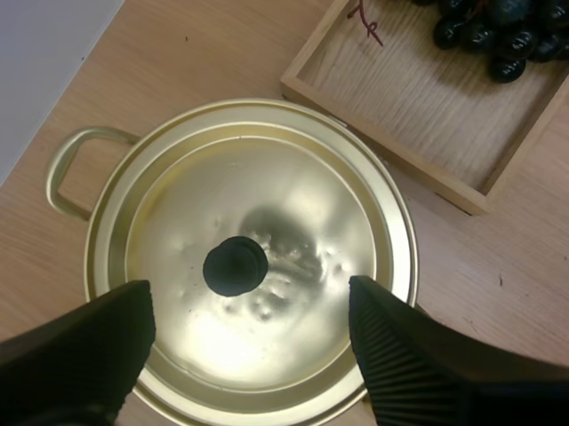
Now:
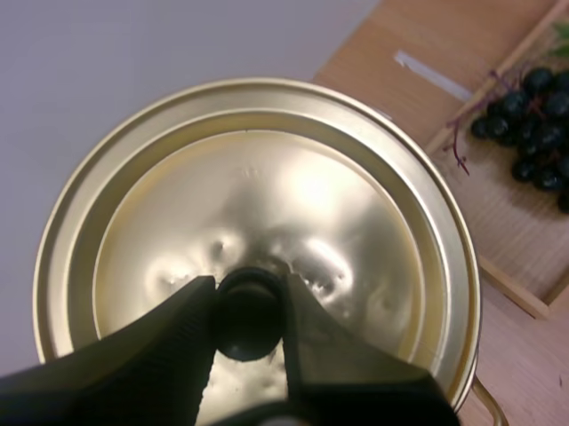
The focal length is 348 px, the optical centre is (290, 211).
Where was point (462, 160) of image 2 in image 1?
[372, 26]
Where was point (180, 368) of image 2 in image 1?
on the gripper
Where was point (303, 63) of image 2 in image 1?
out of view
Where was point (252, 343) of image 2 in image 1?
moved
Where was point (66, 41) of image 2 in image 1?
out of view
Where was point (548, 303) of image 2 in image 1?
[485, 194]
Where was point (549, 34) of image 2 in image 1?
out of view
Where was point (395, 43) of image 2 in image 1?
out of view
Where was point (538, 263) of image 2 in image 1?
[471, 148]
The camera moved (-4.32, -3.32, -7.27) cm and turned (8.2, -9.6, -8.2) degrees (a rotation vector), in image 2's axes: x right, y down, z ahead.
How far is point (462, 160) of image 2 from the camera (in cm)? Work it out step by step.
In image 1: (372, 26)
Lens distortion: small
With the camera's turn undone = (372, 26) rotated by (-8.2, 9.6, 8.2) degrees = (452, 94)
Parallax in y = 94 - 160 = -66 px
Pixels from centre = 94 - 211 = -117 px
Depth = (focal length * move down - pixels from centre * move ahead) / parallax = (348 * (-3.32) - (-117) * (-7.27)) / (-66) = (-1155.36 - 850.59) / (-66) = -2005.95 / (-66) = 30.4 cm
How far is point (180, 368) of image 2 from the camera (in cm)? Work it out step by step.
In image 1: it moves with the camera, so can't triangulate
Estimated depth ~ 8.9 cm
